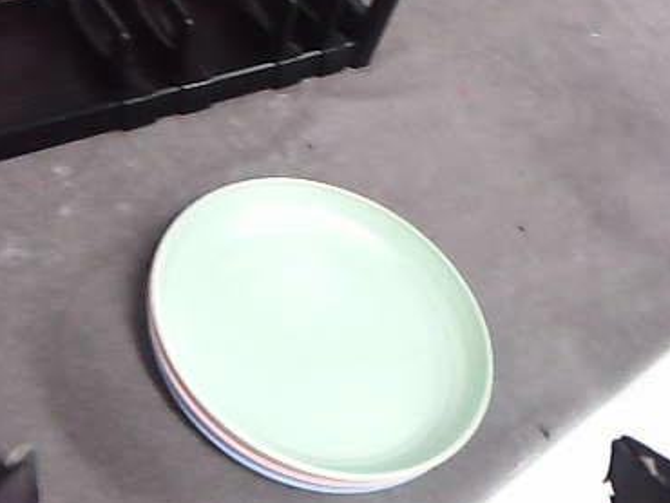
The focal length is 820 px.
* **the point at (11, 435) distance to camera:** 40.5 cm
* **point-to-point distance the point at (6, 473)–the point at (401, 56):** 59.9 cm
* **the point at (361, 147) camera depth:** 59.9 cm
* **the point at (6, 473) depth:** 11.2 cm
* **the point at (647, 350) → the point at (11, 435) length:** 41.7 cm
